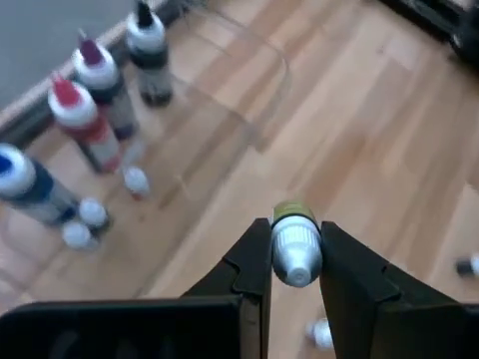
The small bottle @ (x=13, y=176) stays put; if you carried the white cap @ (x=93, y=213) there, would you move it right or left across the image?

Left.

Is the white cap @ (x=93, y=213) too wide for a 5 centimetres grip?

No.

